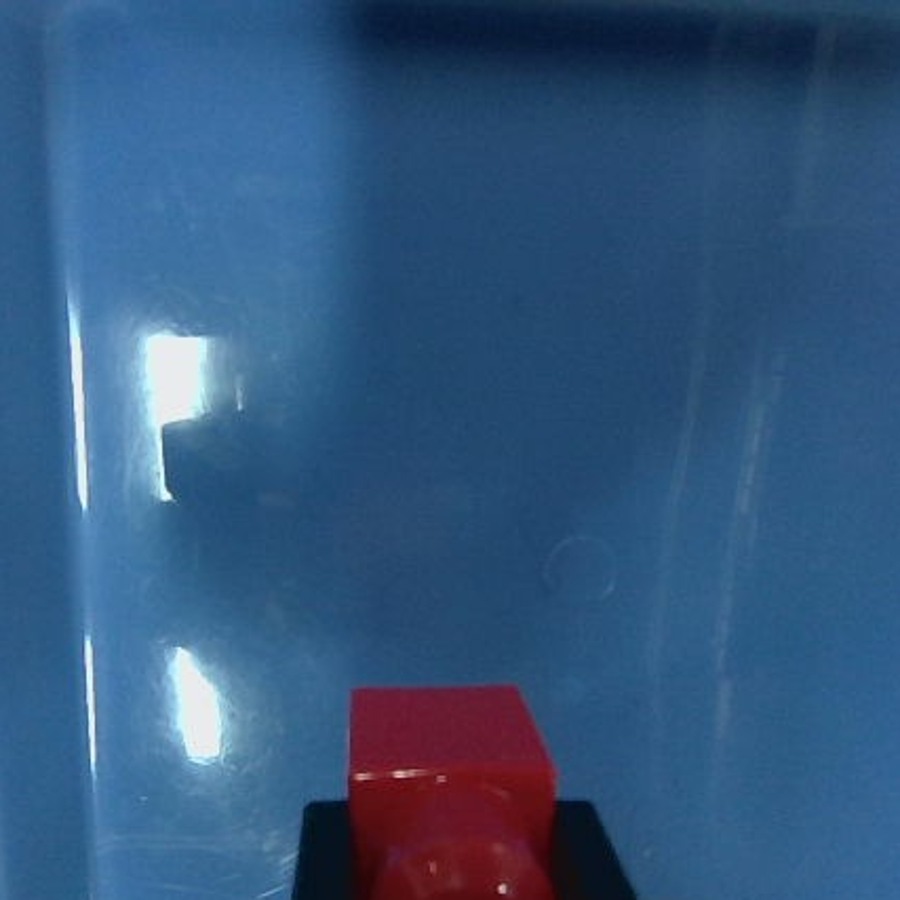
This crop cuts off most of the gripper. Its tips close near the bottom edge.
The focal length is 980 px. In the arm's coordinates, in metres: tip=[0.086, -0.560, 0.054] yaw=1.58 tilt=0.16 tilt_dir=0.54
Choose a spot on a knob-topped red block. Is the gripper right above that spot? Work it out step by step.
Knob-topped red block: pixel (447, 764)
Going straight down, the gripper lands at: (448, 860)
Offset right in the picture ~ -0.001 m
Offset up in the picture ~ 0.021 m
Picture right, in the arm's axes = (cos(yaw), sin(yaw)) = (cos(1.58), sin(1.58)) = (-0.009, 1.000)
Picture up, in the arm's axes = (-sin(yaw), cos(yaw)) = (-1.000, -0.009)
Move = offset right * picture right + offset up * picture up = -0.001 * (-0.009, 1.000) + 0.021 * (-1.000, -0.009) = (-0.021, -0.001) m
New position = tip + move = (0.086, -0.560) + (-0.021, -0.001) = (0.065, -0.561) m
Length of the move = sqrt((-0.021)**2 + (-0.001)**2) = 0.021 m
Lined up (within 0.02 m)? 0.021 >= 0.02, so no
